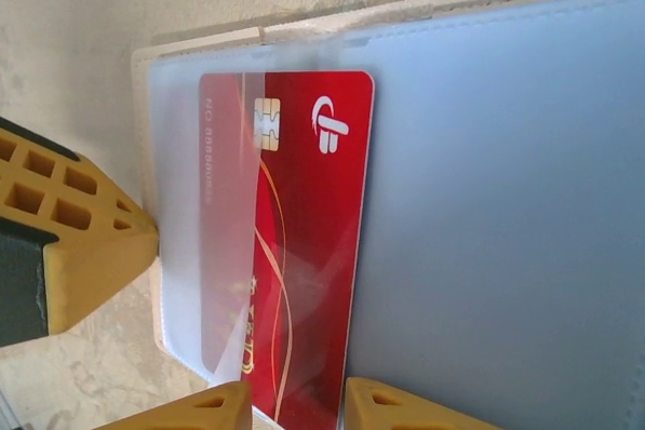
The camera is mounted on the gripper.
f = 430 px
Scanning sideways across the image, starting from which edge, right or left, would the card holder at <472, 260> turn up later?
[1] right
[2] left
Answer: [2]
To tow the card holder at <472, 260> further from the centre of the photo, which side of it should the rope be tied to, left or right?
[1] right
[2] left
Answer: [1]
